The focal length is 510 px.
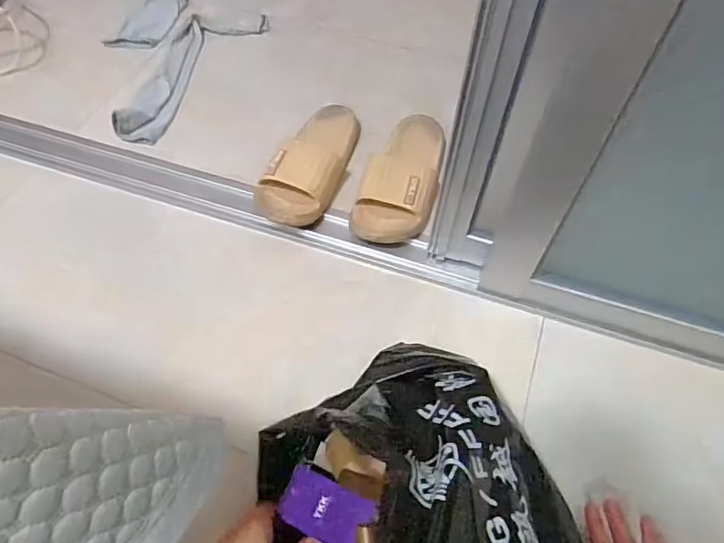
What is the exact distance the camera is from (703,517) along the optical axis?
0.746 metres

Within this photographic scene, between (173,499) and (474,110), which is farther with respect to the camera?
(474,110)

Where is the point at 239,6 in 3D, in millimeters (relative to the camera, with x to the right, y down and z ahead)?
(-260, -561, 1079)

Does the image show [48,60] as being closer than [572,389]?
No

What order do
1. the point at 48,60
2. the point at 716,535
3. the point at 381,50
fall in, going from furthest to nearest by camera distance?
the point at 48,60
the point at 381,50
the point at 716,535

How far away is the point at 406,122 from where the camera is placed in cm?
84.5

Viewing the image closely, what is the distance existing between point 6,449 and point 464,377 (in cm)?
40.4

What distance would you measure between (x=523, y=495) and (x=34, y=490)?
38.3cm

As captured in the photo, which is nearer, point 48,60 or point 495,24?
point 495,24

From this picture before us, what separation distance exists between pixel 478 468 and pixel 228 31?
0.971 meters

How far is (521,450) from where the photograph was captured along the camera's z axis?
49.7 cm

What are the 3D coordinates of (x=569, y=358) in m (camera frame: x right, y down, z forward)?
(0.275, 0.116, 0.676)

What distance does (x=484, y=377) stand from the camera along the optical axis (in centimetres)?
54.3

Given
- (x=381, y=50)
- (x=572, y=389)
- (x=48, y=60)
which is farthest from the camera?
(x=48, y=60)

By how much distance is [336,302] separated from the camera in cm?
82.6

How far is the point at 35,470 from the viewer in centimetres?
24.9

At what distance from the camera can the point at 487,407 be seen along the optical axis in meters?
0.492

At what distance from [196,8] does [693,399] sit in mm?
1164

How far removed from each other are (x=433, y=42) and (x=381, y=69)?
104mm

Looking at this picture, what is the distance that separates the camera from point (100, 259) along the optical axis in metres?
0.760

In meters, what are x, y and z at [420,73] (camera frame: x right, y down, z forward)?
(0.100, -0.335, 0.863)

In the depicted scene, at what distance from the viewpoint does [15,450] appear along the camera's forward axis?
0.792 feet

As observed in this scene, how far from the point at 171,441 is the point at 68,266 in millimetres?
528
